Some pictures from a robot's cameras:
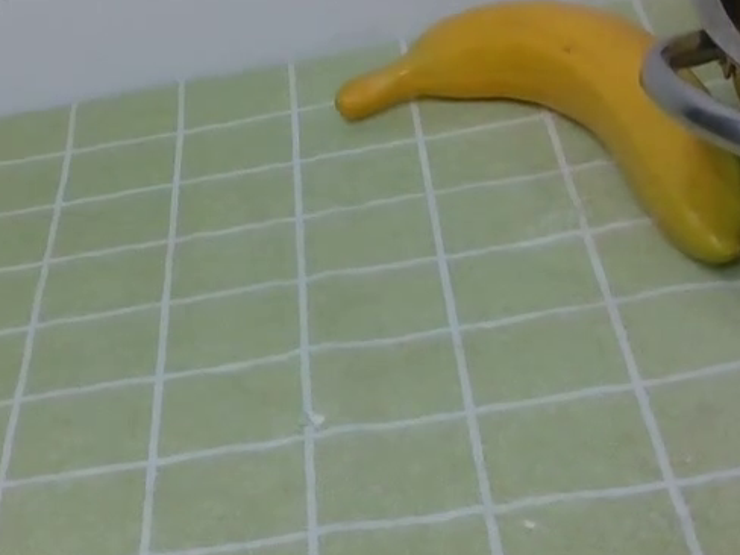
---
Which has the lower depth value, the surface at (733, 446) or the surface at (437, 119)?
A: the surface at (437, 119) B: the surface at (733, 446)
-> B: the surface at (733, 446)
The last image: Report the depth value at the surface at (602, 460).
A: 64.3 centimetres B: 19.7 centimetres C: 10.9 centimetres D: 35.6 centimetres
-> D: 35.6 centimetres
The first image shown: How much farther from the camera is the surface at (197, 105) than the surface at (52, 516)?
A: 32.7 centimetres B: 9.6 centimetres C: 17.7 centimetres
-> C: 17.7 centimetres
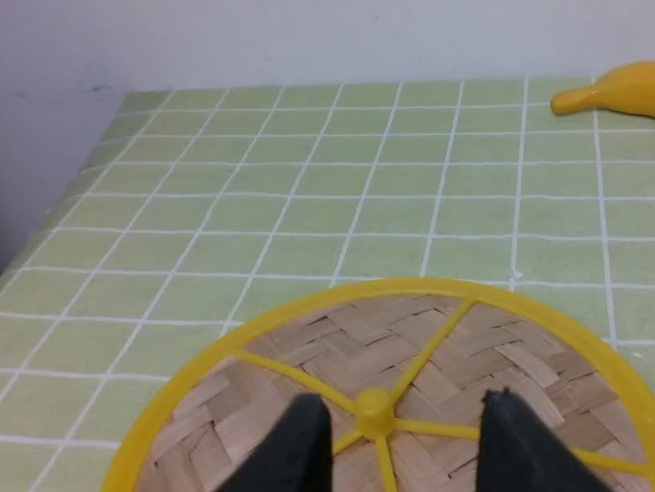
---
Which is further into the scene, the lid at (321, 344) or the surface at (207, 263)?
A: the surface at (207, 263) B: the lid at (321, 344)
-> A: the surface at (207, 263)
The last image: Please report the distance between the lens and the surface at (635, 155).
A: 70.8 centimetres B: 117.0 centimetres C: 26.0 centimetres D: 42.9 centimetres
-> D: 42.9 centimetres
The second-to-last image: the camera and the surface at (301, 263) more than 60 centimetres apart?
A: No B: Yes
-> A: No
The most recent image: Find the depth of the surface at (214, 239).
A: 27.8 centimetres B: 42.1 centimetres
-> B: 42.1 centimetres
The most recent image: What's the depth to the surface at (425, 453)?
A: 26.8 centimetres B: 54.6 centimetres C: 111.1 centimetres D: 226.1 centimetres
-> A: 26.8 centimetres
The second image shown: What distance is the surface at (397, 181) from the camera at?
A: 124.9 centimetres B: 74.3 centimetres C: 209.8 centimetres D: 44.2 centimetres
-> D: 44.2 centimetres
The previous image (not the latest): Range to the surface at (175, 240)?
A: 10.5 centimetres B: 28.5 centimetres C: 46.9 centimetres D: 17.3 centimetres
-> C: 46.9 centimetres
